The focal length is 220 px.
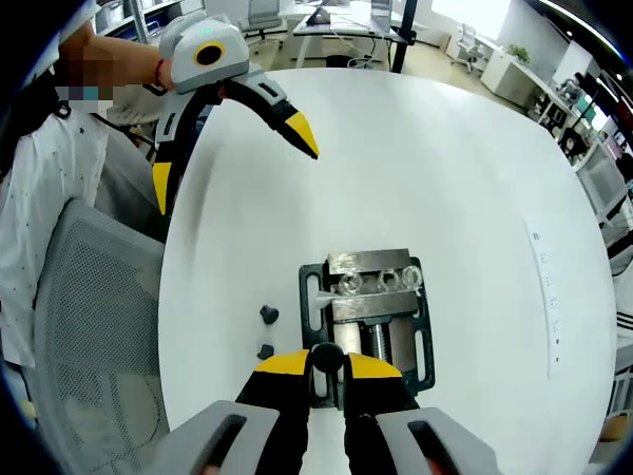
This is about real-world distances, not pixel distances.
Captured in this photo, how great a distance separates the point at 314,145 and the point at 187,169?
231 millimetres

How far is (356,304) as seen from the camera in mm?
183

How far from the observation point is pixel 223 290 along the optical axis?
0.230 metres

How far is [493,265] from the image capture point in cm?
23.9

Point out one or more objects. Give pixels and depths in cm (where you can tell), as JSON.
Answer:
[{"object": "grey mesh chair", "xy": [92, 295]}, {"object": "small black round rubber stopper", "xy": [327, 357], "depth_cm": 11.1}]

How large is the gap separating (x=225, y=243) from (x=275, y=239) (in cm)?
6.3

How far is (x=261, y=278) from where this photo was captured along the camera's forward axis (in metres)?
0.236

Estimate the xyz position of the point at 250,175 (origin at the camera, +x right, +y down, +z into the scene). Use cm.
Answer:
(-9.2, -8.6, 29.3)

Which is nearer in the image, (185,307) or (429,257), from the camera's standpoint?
(185,307)

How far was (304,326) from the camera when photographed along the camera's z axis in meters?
0.211

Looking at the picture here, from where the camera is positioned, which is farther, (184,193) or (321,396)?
(184,193)

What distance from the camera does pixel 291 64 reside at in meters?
1.910

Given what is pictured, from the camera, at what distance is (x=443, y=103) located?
400 millimetres

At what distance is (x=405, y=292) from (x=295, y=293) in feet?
0.367

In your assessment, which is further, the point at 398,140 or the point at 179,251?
the point at 398,140

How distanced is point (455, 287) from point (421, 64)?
3600 millimetres

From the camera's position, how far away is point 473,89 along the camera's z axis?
2.145 meters

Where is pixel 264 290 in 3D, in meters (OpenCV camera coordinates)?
(-0.056, 0.057, 0.231)
